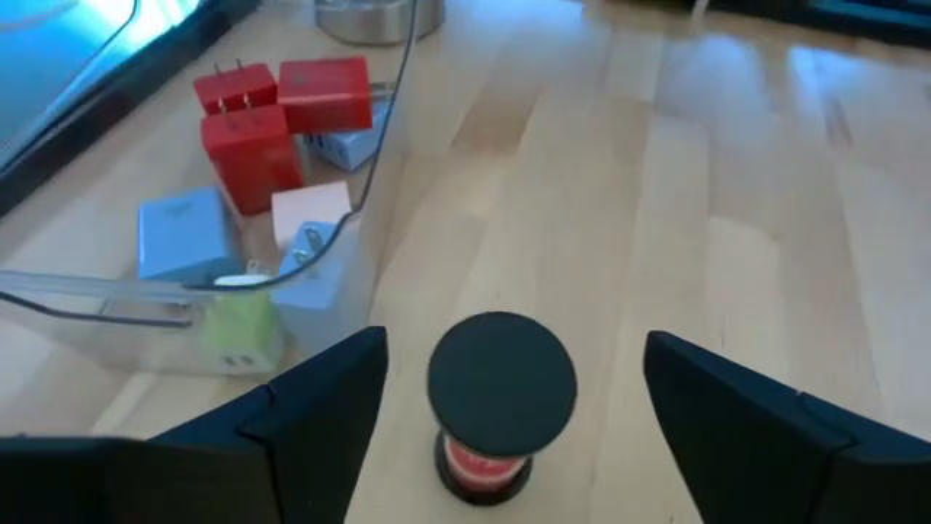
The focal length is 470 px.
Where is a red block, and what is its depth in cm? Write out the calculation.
Pixel: (250, 150)
Endpoints: (238, 112), (269, 207)
Apparent size = sqrt((269 - 238)^2 + (207 - 112)^2) = 100 px
Physical size ≈ 5.9 cm
Distance = focal length * physical size / apparent size = 470 * 5.9 / 100 = 27.7 cm
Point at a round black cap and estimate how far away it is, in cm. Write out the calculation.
Pixel: (502, 371)
Endpoints: (428, 384), (576, 384)
Apparent size = 576 - 428 = 148 px
Physical size ≈ 4.5 cm
Distance = focal length * physical size / apparent size = 470 * 4.5 / 148 = 14.3 cm
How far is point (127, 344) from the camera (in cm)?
24.4
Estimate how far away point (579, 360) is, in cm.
25.6
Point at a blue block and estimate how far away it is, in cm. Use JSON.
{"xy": [189, 246], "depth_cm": 24.8}
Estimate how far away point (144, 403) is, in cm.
23.1
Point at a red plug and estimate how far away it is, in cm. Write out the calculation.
Pixel: (234, 89)
Endpoints: (196, 92), (274, 79)
Apparent size = sqrt((274 - 196)^2 + (92 - 79)^2) = 79 px
Physical size ≈ 4.5 cm
Distance = focal length * physical size / apparent size = 470 * 4.5 / 79 = 26.8 cm
